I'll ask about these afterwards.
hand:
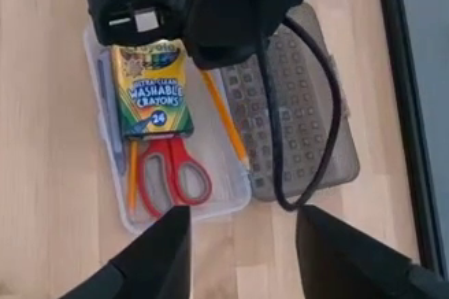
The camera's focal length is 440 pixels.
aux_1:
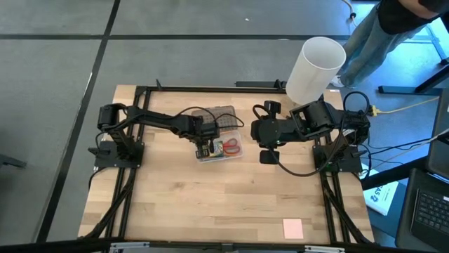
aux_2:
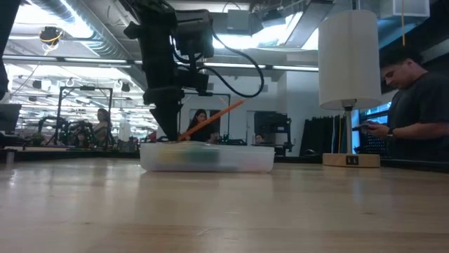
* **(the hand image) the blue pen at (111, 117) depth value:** 0.450 meters
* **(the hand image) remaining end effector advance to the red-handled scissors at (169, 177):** 0.335 meters
